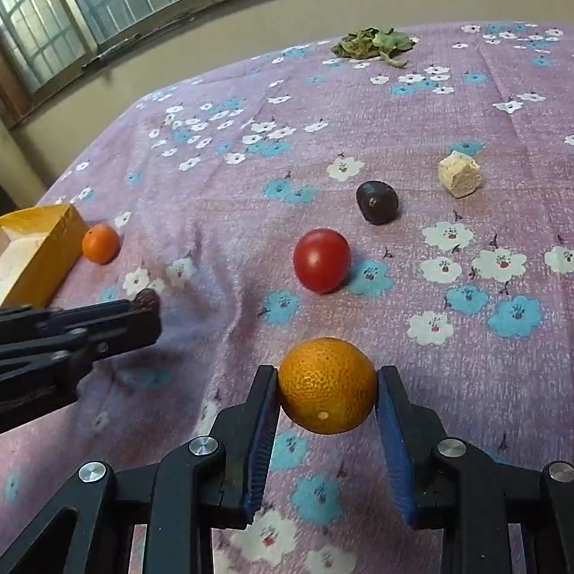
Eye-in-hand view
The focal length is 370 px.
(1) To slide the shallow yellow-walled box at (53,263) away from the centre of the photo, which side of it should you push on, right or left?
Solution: Right
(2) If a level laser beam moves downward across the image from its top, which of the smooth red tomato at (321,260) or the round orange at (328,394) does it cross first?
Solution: The smooth red tomato
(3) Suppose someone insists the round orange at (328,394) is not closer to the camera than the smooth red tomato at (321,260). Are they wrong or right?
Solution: Wrong
